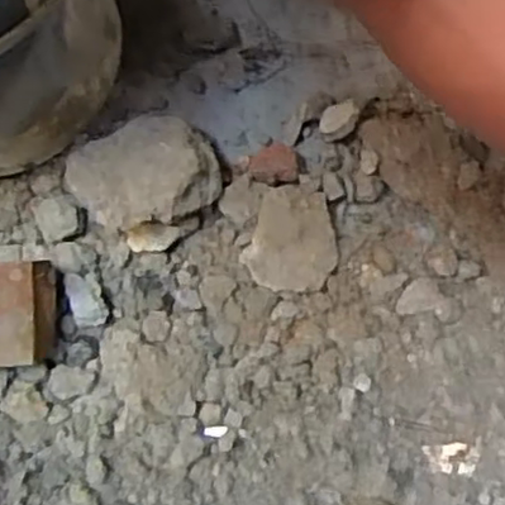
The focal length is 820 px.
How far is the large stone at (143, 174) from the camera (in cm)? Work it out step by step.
Endpoints: (64, 174), (221, 174)
Real size ≈ 9.8 cm
Size in the image = 221 - 64 = 157 px
Distance = focal length · real size / size in the image = 820 · 9.8 / 157 = 51.2 cm
